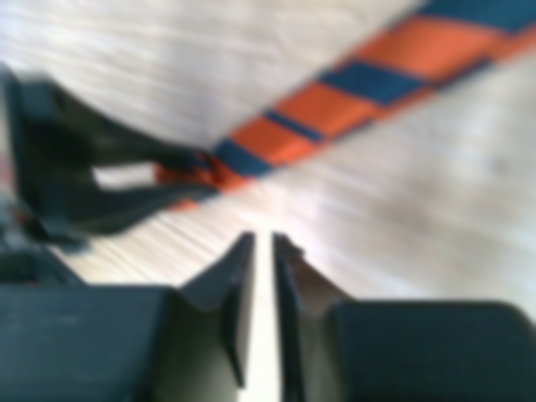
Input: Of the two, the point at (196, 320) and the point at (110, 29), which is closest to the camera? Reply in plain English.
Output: The point at (196, 320) is nearer the lens.
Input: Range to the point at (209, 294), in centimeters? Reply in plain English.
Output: Estimated at 7.8 cm.
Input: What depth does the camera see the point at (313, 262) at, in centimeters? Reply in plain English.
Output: 20.8 cm or so.
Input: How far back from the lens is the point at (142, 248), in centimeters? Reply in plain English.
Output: I'd say 31.0 cm.
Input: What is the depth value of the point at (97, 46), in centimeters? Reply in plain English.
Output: 31.7 cm, roughly.
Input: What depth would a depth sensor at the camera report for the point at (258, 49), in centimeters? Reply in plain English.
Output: The depth is 21.4 cm.
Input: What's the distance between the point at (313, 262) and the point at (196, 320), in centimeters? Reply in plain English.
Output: approx 17.1 cm
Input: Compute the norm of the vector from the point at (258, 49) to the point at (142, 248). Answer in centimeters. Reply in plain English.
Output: I get 20.8 cm.
